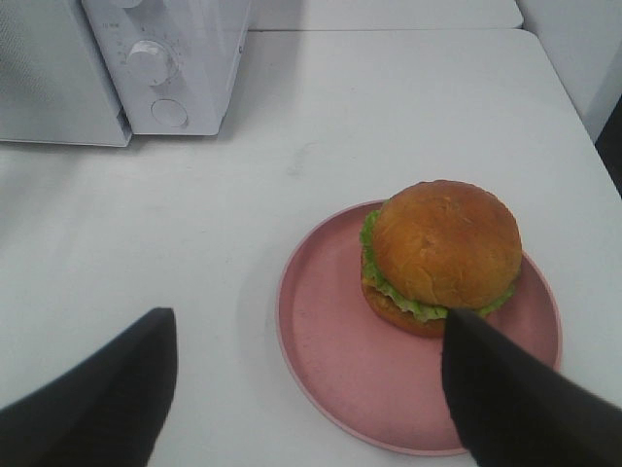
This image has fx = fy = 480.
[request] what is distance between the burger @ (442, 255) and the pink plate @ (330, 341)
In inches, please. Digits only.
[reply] 5
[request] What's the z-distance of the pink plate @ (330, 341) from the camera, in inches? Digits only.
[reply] 15
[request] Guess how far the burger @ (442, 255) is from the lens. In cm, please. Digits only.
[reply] 31
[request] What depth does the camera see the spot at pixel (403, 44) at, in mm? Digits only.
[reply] 670
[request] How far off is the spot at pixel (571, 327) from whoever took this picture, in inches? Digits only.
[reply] 15
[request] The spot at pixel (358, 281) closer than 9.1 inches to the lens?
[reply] No.
